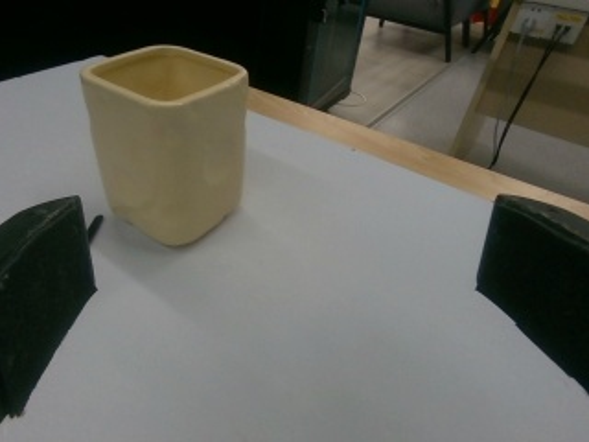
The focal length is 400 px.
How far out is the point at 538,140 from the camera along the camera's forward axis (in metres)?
2.140

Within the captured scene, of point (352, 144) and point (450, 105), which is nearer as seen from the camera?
point (352, 144)

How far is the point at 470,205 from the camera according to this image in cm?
36.9

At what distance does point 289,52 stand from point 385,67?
1.601 meters

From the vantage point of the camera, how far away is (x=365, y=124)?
6.942 ft

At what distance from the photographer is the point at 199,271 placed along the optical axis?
0.267 m

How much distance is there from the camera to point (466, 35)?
11.470 ft

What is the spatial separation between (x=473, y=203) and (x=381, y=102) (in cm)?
213.8

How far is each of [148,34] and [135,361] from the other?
1.141m

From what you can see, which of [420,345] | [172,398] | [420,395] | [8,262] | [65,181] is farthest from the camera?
[65,181]

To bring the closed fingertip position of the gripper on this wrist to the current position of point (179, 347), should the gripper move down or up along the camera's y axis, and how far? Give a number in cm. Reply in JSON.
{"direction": "down", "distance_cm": 6.5}

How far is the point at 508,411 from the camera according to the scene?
0.723 ft

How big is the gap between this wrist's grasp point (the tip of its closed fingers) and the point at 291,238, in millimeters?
192

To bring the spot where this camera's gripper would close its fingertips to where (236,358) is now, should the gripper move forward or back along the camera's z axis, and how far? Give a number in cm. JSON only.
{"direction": "forward", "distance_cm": 10.9}

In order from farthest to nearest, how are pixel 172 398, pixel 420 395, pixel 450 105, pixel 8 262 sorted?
1. pixel 450 105
2. pixel 420 395
3. pixel 172 398
4. pixel 8 262

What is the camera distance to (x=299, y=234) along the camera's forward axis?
309mm

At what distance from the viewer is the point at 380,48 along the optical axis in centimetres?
324.2

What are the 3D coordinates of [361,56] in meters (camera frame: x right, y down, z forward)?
(0.495, -1.228, 3.033)

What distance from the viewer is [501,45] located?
52.97 inches

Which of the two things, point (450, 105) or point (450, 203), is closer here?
point (450, 203)

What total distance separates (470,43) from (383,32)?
2.406ft

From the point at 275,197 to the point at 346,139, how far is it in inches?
6.99

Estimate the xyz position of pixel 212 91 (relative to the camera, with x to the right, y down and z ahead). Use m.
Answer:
(-0.047, -0.074, 0.225)

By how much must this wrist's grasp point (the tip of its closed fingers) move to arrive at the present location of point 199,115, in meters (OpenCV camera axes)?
(-0.052, -0.066, 0.109)

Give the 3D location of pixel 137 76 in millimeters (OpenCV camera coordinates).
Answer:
(-109, -100, 267)

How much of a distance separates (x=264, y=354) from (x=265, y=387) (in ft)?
0.065

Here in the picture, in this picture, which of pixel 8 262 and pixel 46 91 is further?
pixel 46 91
